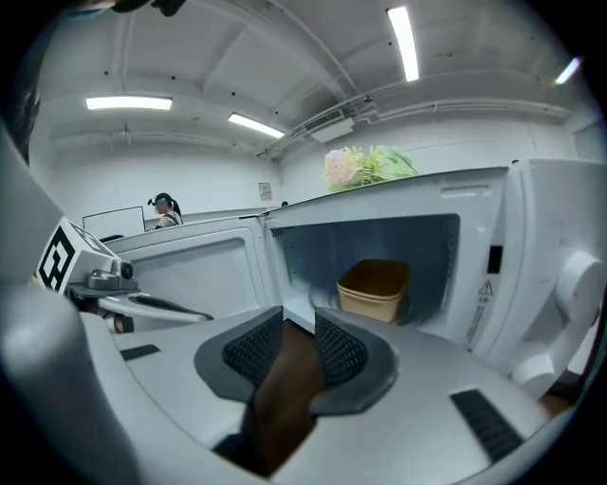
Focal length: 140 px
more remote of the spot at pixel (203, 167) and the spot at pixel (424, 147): spot at pixel (203, 167)
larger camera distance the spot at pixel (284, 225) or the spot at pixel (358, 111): spot at pixel (358, 111)
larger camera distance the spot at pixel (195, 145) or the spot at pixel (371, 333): spot at pixel (195, 145)
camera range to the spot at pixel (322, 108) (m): 2.50
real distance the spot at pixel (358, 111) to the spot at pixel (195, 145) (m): 3.62
